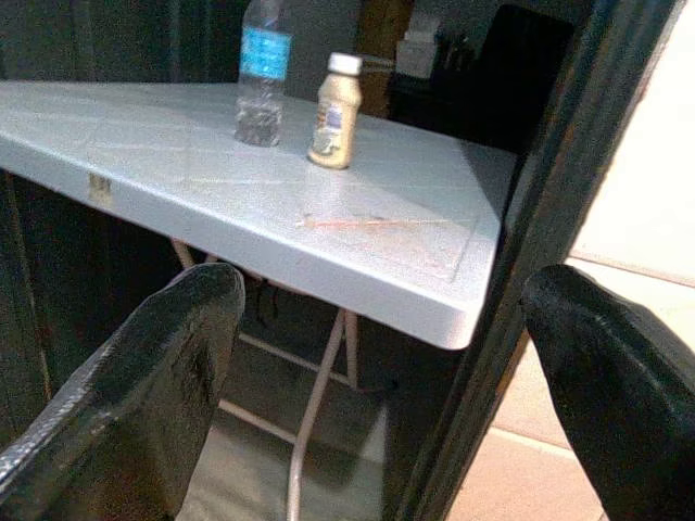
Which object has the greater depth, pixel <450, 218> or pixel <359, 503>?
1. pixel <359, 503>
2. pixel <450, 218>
1.
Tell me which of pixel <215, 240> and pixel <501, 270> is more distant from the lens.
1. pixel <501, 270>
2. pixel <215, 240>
1.
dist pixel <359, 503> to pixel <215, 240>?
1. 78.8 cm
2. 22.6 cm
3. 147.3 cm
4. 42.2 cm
1.
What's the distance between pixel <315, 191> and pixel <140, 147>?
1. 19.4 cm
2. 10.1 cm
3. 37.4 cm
1.
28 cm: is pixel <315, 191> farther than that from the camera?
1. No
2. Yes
2.
